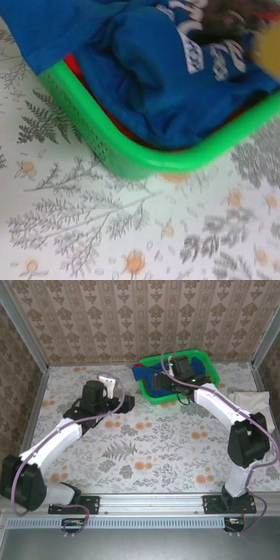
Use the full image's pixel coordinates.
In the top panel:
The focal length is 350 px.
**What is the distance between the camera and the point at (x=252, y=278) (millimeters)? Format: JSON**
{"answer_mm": 338}

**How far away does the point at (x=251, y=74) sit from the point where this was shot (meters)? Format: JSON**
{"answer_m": 0.325}

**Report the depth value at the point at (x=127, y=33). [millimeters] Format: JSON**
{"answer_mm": 247}

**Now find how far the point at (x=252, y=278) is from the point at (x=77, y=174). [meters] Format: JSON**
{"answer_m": 0.197}

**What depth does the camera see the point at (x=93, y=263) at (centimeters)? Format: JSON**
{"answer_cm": 29.5}

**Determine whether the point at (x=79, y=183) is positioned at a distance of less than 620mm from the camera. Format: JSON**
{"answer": true}

